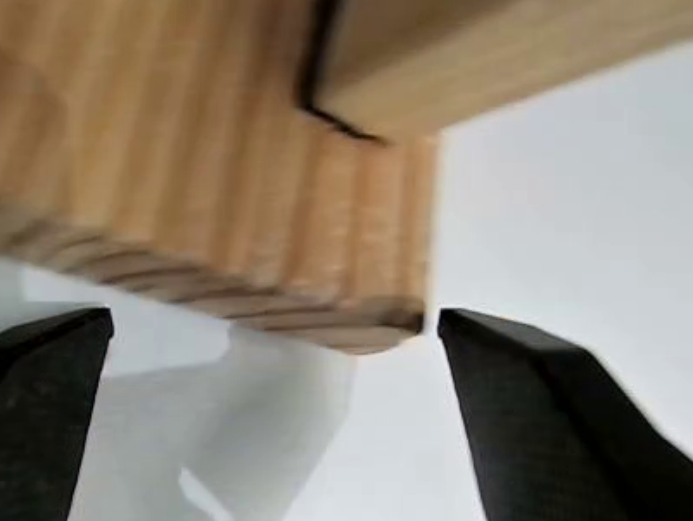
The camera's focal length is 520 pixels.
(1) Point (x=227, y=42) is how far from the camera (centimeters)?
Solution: 9.8 centimeters
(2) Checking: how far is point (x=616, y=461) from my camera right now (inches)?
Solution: 2.3 inches
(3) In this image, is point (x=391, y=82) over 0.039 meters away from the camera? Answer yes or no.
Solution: yes
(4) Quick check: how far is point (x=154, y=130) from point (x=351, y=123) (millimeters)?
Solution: 37 millimeters
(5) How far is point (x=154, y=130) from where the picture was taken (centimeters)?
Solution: 8.7 centimeters
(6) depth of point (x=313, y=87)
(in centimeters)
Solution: 10.4 centimeters
